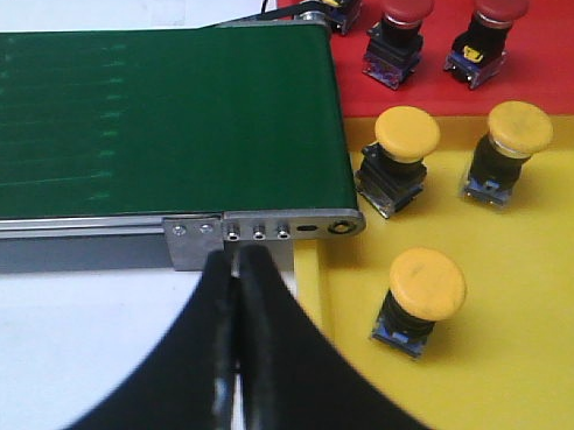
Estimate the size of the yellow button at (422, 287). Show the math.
Real size ≈ 3.6 cm
Opposite edges: (403, 308), (450, 260)
Size in the image = √((450 - 403)² + (308 - 260)²) = 67 px
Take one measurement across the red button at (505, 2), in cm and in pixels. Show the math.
Real size ≈ 3.7 cm
Opposite edges: (474, 2), (529, 2)
Size in the image = 529 - 474 = 55 px
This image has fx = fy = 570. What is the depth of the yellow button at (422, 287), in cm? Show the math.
Depth = focal length · real size / size in the image = 570 · 3.6 / 67 = 30.6 cm
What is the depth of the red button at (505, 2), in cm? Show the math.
Depth = focal length · real size / size in the image = 570 · 3.7 / 55 = 38.3 cm
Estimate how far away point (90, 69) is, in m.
0.383
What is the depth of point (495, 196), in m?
0.381
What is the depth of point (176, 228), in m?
0.325
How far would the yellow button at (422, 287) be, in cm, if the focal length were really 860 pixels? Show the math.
Depth = focal length · real size / size in the image = 860 · 3.6 / 67 = 46.2 cm
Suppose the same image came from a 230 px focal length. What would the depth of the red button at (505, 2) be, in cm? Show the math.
Depth = focal length · real size / size in the image = 230 · 3.7 / 55 = 15.5 cm
